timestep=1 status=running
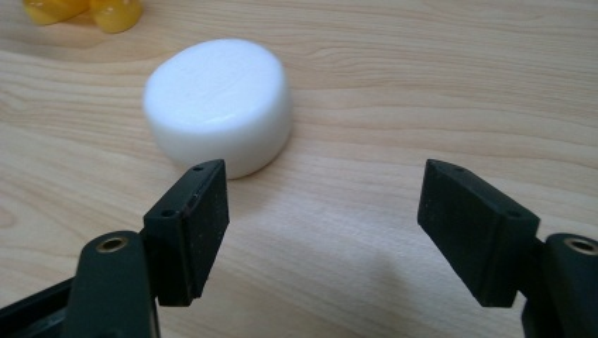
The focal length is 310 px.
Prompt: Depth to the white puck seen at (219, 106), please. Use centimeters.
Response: About 12.2 cm.

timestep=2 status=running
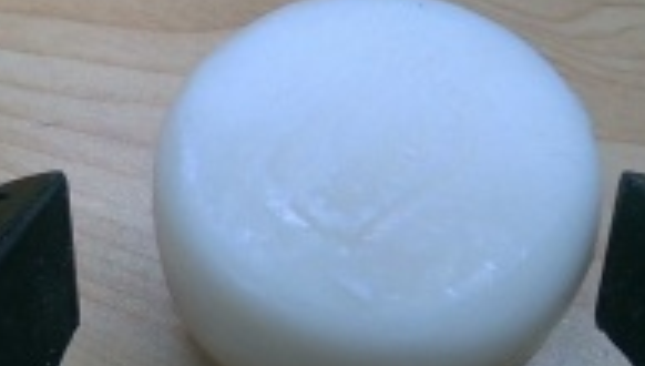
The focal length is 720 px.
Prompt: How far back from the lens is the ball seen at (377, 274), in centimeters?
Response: About 9.0 cm.

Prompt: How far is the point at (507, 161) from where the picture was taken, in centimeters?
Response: About 10.0 cm.

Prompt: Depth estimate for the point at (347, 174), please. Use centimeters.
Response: About 9.7 cm.

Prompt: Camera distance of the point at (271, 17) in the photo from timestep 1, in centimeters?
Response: About 22.1 cm.

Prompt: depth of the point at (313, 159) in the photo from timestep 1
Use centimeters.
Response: About 15.0 cm.

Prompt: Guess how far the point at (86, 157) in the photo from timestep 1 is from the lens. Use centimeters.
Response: About 15.7 cm.

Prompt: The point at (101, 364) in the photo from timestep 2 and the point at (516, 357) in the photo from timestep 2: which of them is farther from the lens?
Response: The point at (101, 364) in the photo from timestep 2.

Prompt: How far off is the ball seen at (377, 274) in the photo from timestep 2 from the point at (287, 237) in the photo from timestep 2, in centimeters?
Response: About 1.2 cm.

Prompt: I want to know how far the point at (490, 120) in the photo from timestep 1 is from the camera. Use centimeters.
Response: About 15.8 cm.

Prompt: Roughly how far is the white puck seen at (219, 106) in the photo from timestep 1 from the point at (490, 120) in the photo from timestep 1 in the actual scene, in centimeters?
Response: About 13.6 cm.

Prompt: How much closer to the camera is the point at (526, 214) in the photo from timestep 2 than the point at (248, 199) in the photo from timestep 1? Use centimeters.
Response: 4.3 cm.

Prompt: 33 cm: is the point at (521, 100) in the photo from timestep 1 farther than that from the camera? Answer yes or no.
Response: No.

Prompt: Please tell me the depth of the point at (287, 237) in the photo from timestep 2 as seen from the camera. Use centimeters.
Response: About 9.2 cm.

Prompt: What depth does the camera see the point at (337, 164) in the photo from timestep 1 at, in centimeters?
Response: About 14.8 cm.

